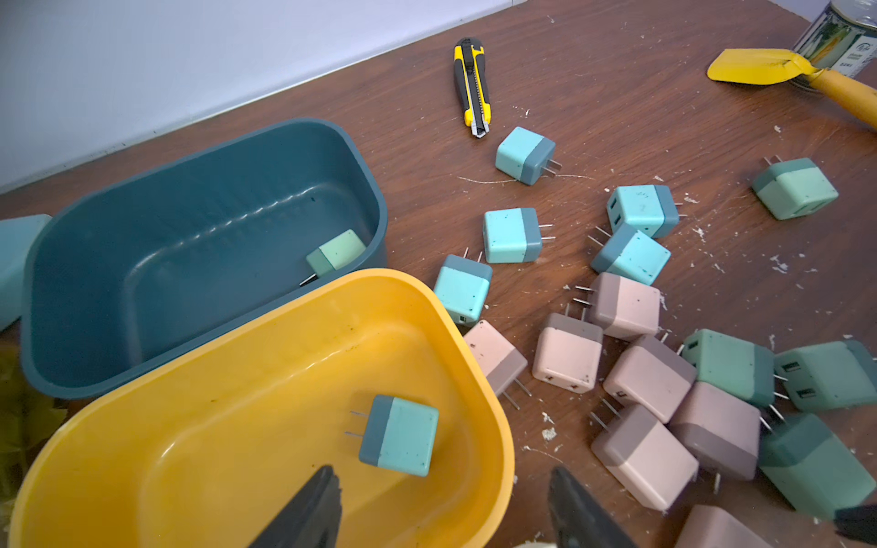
How far is the teal-blue plug at (x=401, y=434) from where the picture was taken?
About 19.5 cm.
tool tip to the mint plug at (x=335, y=252), distance please
About 20.2 cm.
Which way is the teal-blue plug at (x=401, y=434) from the fingertips, left or right, and how far?
Left 2.4 cm.
